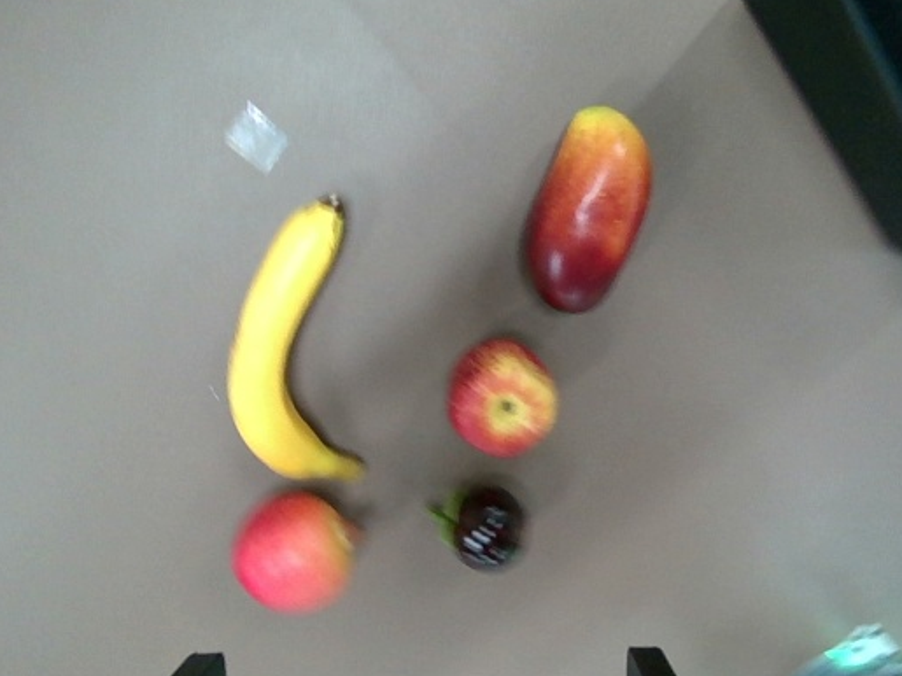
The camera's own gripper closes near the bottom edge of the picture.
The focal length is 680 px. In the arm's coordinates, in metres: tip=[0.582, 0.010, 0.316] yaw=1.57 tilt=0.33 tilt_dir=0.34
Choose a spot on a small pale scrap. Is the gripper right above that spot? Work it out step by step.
Small pale scrap: at (256, 133)
Going straight down, the gripper lands at: (403, 320)
Gap right in the image: about -0.080 m
Gap up in the image: about 0.118 m
Image right, in the arm's axes = (cos(yaw), sin(yaw)) = (cos(1.57), sin(1.57)) = (0.001, 1.000)
Image up, in the arm's axes = (-sin(yaw), cos(yaw)) = (-1.000, 0.001)
Move = gap right * image right + gap up * image up = -0.080 * (0.001, 1.000) + 0.118 * (-1.000, 0.001) = (-0.118, -0.080) m
Target = tip + move = (0.582, 0.010) + (-0.118, -0.080) = (0.464, -0.070) m
Length of the move = sqrt((-0.118)^2 + (-0.080)^2) = 0.143 m
Lined up (within 0.02 m)? 0.143 >= 0.02, so no
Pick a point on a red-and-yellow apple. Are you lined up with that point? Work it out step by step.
Red-and-yellow apple: at (501, 396)
Going straight down, the gripper lands at: (403, 320)
Gap right in the image: about 0.057 m
Gap up in the image: about -0.035 m
Image right, in the arm's axes = (cos(yaw), sin(yaw)) = (cos(1.57), sin(1.57)) = (0.001, 1.000)
Image up, in the arm's axes = (-sin(yaw), cos(yaw)) = (-1.000, 0.001)
Move = gap right * image right + gap up * image up = 0.057 * (0.001, 1.000) + (-0.035) * (-1.000, 0.001) = (0.035, 0.057) m
Target = tip + move = (0.582, 0.010) + (0.035, 0.057) = (0.617, 0.067) m
Length of the move = sqrt(0.035^2 + 0.057^2) = 0.067 m
Lined up (within 0.02 m)? 0.067 >= 0.02, so no
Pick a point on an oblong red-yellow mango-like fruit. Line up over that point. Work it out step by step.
Oblong red-yellow mango-like fruit: at (587, 209)
Going straight down, the gripper lands at: (403, 320)
Gap right in the image: about 0.109 m
Gap up in the image: about 0.074 m
Image right, in the arm's axes = (cos(yaw), sin(yaw)) = (cos(1.57), sin(1.57)) = (0.001, 1.000)
Image up, in the arm's axes = (-sin(yaw), cos(yaw)) = (-1.000, 0.001)
Move = gap right * image right + gap up * image up = 0.109 * (0.001, 1.000) + 0.074 * (-1.000, 0.001) = (-0.074, 0.109) m
Target = tip + move = (0.582, 0.010) + (-0.074, 0.109) = (0.508, 0.119) m
Length of the move = sqrt((-0.074)^2 + 0.109^2) = 0.132 m
Already lined up (within 0.02 m)? 0.132 >= 0.02, so no
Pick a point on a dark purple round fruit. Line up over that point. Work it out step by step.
Dark purple round fruit: at (487, 528)
Going straight down, the gripper lands at: (403, 320)
Gap right in the image: about 0.048 m
Gap up in the image: about -0.137 m
Image right, in the arm's axes = (cos(yaw), sin(yaw)) = (cos(1.57), sin(1.57)) = (0.001, 1.000)
Image up, in the arm's axes = (-sin(yaw), cos(yaw)) = (-1.000, 0.001)
Move = gap right * image right + gap up * image up = 0.048 * (0.001, 1.000) + (-0.137) * (-1.000, 0.001) = (0.137, 0.048) m
Target = tip + move = (0.582, 0.010) + (0.137, 0.048) = (0.719, 0.058) m
Length of the move = sqrt(0.137^2 + 0.048^2) = 0.145 m
Already lined up (within 0.02 m)? 0.145 >= 0.02, so no
